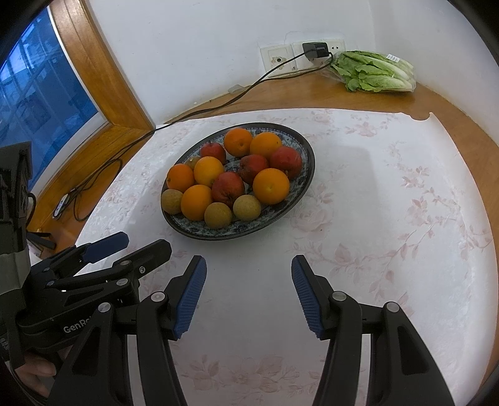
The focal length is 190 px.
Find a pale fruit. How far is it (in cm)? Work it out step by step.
Position in the image: (246, 207)
Edges: (233, 207), (261, 207)
Size in the image = 261 - 233 = 28 px
Real size ≈ 2.4 cm
Depth = focal length · real size / size in the image = 190 · 2.4 / 28 = 16.3 cm
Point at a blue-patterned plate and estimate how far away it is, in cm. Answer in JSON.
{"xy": [198, 230], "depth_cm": 17.2}
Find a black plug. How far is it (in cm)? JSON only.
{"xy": [316, 50], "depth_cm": 32.0}
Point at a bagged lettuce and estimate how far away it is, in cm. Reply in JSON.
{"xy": [364, 71], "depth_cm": 26.3}
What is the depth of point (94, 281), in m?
0.081
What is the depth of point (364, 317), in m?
0.062
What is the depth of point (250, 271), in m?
0.150
